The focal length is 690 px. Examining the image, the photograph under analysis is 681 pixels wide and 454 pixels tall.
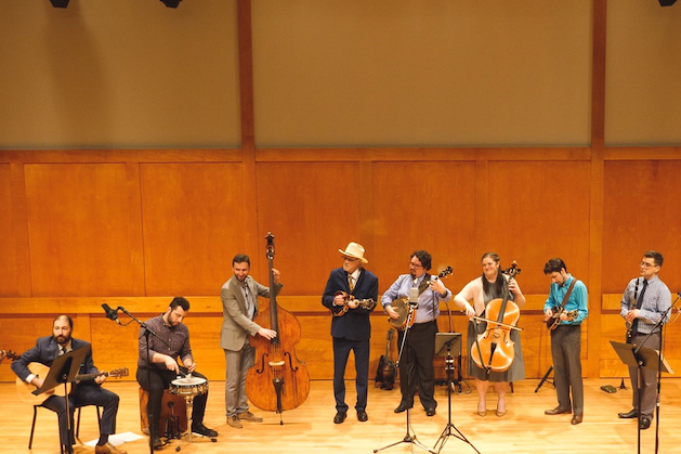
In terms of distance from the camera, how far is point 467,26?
7971mm

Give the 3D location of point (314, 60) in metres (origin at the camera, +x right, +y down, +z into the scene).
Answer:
(-0.28, -1.90, 8.14)

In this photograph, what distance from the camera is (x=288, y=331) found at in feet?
20.5

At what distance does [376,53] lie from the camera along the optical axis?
318 inches

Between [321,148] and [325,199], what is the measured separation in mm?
588

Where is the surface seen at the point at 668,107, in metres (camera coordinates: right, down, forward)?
(3.77, -1.38, 7.76)

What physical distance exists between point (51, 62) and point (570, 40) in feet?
19.3

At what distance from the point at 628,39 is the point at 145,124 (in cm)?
561

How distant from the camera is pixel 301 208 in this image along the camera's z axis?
8.11 metres

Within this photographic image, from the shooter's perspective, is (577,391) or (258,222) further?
(258,222)

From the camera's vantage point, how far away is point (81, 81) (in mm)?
8353

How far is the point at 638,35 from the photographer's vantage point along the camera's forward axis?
776 cm

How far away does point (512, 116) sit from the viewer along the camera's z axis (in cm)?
797

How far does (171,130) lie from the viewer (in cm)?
831

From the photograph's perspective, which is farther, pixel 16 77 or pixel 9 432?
pixel 16 77

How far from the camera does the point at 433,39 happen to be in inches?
315

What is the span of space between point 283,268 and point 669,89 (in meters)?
4.90

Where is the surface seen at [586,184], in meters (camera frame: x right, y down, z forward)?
(2.83, -0.49, 7.81)

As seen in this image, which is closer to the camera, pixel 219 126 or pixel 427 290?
pixel 427 290

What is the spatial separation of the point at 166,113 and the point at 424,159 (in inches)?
119

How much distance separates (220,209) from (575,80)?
14.3ft
